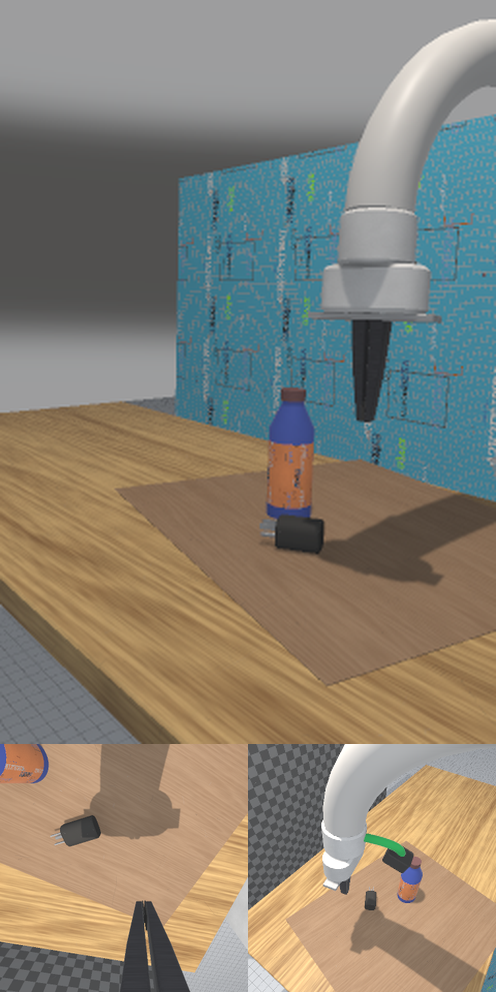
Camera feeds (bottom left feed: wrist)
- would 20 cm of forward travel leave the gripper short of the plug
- Nope
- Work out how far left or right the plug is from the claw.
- Left 8.0 cm
